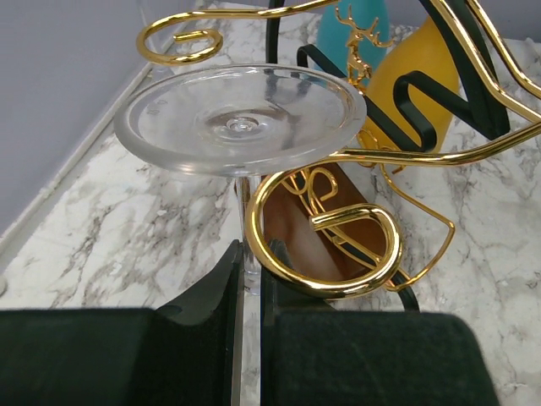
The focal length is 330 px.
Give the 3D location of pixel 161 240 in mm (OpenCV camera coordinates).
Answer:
(-136, 40, 401)

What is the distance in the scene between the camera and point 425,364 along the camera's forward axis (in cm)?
3.0

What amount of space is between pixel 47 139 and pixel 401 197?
0.482 m

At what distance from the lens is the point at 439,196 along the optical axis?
420mm

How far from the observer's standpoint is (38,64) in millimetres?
415

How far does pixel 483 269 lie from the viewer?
0.366 m

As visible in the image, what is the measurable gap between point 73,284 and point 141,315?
410 mm

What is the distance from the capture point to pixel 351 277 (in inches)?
13.82

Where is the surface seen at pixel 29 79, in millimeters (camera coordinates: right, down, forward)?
(-304, -159, 408)

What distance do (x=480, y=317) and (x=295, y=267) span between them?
0.198m

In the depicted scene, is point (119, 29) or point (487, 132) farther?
point (119, 29)

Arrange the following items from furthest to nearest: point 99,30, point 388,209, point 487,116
point 99,30, point 388,209, point 487,116

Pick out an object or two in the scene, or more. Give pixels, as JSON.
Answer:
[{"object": "clear wine glass", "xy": [240, 117]}]

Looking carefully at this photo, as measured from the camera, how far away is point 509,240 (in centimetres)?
38.4

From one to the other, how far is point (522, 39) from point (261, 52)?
49.2 cm

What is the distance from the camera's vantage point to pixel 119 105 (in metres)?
0.543

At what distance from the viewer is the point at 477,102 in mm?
144

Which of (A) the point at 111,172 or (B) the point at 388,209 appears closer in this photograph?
(B) the point at 388,209
